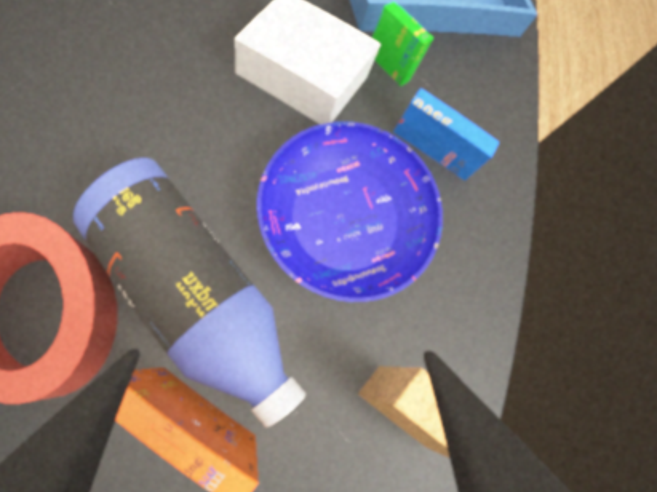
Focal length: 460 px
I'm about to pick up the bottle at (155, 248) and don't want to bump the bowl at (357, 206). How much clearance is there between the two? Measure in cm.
2 centimeters.
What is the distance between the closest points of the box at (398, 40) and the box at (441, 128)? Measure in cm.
3 centimeters.
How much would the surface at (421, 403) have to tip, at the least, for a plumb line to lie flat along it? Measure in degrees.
90 deg.
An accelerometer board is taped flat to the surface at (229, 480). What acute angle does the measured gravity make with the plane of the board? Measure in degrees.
90 deg.
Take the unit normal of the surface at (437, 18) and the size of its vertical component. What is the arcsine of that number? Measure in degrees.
0 deg.
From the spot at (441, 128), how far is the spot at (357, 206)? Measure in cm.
8 centimeters.
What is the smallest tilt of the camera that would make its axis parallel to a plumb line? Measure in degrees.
17 deg.
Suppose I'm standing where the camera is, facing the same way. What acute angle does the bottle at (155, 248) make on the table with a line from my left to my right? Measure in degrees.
49 deg.
